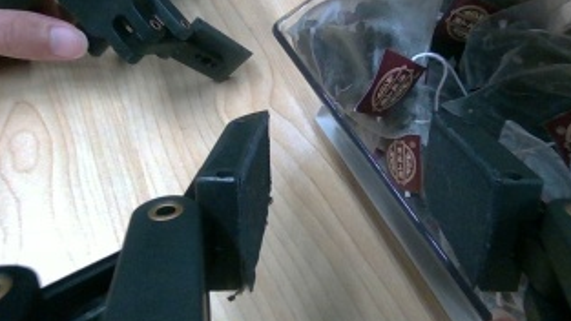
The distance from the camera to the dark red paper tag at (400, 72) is 13.4 cm.
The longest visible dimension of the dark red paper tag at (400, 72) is 2.2 cm.
